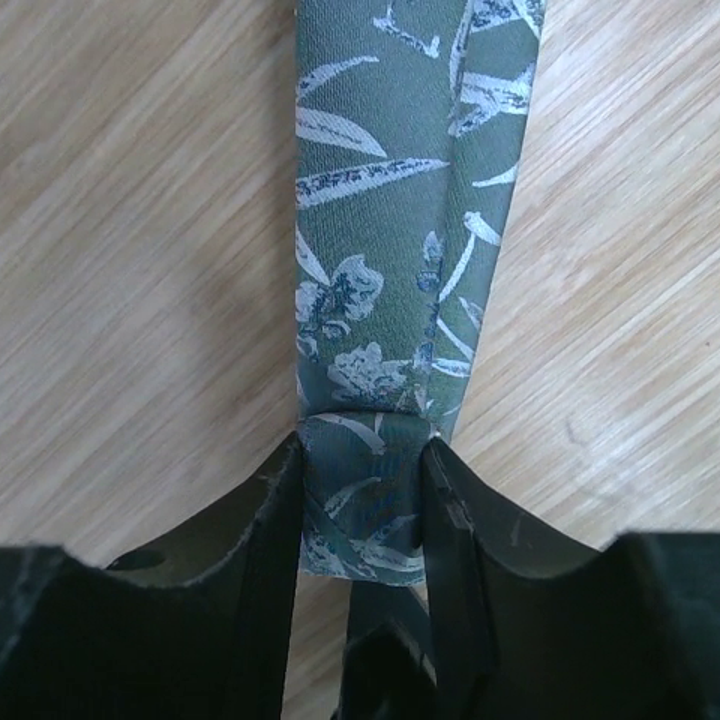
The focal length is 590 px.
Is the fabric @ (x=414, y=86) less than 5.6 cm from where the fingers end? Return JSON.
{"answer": false}
